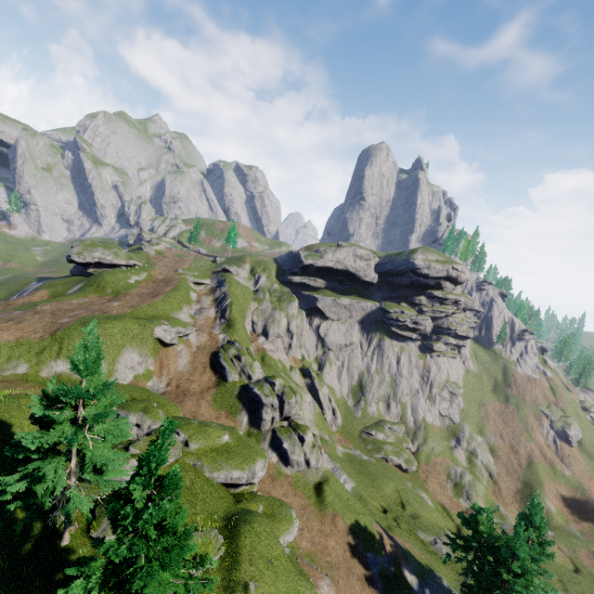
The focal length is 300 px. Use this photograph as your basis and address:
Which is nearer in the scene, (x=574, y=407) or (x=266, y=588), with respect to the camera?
(x=266, y=588)

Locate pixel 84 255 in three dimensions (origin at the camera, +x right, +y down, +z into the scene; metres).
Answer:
(-43.09, -8.39, 60.34)

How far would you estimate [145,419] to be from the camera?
27.7 m

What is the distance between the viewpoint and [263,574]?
57.5 ft

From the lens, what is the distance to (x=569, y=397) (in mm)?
77938

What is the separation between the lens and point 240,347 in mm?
46656

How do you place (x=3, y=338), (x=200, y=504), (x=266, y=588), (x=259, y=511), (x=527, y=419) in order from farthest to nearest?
(x=527, y=419) > (x=3, y=338) > (x=259, y=511) > (x=200, y=504) > (x=266, y=588)

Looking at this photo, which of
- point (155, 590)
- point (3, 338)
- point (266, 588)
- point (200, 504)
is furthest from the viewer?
point (3, 338)

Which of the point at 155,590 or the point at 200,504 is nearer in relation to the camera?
the point at 155,590

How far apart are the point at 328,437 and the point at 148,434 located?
122 ft

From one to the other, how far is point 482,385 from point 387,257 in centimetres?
4146

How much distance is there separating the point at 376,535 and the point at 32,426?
3456 centimetres

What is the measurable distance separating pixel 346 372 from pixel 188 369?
3941 cm

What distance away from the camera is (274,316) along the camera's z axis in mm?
65125

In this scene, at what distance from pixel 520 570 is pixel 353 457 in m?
32.8

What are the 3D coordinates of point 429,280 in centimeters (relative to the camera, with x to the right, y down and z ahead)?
(3220, -395, 7231)

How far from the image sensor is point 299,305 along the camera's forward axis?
75.6m

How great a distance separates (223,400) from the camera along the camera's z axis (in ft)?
132

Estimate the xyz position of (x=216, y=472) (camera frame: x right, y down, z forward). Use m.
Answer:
(-6.63, 14.53, 24.53)

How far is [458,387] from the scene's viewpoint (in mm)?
71812

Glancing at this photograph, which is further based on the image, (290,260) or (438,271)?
(290,260)

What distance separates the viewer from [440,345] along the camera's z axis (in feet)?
245

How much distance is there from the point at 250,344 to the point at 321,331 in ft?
77.4
